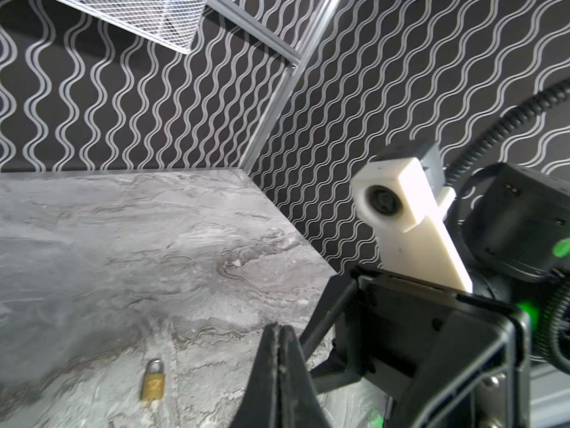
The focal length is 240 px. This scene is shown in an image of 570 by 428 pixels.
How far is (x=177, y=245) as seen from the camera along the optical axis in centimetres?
49.2

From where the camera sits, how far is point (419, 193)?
0.12m

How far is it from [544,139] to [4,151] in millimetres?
995

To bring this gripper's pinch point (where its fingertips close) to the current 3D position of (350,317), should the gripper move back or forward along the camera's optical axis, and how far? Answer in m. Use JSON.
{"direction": "forward", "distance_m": 0.065}

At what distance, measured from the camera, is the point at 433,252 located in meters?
0.13

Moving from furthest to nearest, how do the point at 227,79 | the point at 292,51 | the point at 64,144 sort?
the point at 292,51 → the point at 227,79 → the point at 64,144

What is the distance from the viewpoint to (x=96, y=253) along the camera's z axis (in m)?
0.39

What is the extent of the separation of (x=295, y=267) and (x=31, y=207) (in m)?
0.53

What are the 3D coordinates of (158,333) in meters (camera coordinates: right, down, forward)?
(-0.188, 0.166, 0.364)

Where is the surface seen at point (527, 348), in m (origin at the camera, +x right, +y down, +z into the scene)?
(0.110, 0.057, 0.113)

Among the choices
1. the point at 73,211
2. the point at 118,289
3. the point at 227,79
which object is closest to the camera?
the point at 118,289

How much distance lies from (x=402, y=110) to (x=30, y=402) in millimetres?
788

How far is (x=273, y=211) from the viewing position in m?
0.79

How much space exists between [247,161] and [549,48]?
0.80 m

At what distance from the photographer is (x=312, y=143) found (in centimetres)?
76.2

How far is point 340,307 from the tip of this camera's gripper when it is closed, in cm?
6.9

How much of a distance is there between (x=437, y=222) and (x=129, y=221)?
1.686ft

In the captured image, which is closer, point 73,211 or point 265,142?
point 73,211

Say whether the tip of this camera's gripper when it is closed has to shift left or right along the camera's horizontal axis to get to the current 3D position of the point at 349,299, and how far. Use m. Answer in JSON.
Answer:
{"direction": "right", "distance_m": 0.044}

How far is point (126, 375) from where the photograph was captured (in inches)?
12.32

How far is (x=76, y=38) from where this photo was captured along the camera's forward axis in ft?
1.22

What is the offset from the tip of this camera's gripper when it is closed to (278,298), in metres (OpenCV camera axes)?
(-0.013, 0.128, 0.444)

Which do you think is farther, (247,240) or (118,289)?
(247,240)

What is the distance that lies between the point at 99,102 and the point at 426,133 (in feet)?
2.37

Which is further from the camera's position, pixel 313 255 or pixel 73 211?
pixel 313 255

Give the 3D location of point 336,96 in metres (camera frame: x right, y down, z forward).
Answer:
(0.151, -0.323, 0.690)

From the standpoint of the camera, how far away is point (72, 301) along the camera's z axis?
13.06 inches
